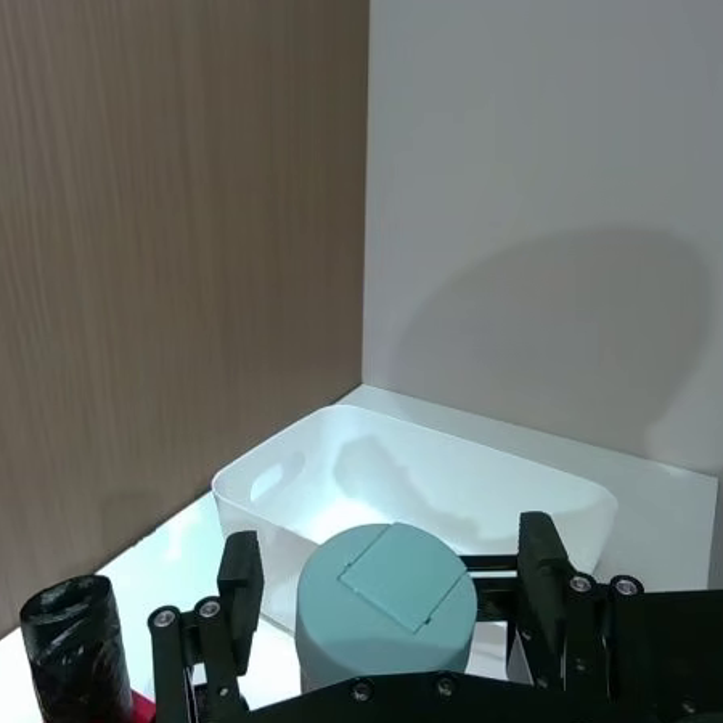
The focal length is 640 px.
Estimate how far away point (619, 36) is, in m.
0.649
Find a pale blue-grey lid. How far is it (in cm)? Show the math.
Pixel: (384, 592)
Edges: (297, 611), (474, 591)
Apparent span = sqrt((474 - 297)^2 + (611 - 591)^2) = 178 px
True span ≈ 4.6 cm
Distance = focal length * true span / apparent span = 640 * 4.6 / 178 = 16.5 cm
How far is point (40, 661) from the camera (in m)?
0.314
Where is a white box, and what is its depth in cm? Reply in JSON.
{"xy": [346, 468], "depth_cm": 66.9}
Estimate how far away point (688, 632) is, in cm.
20.2
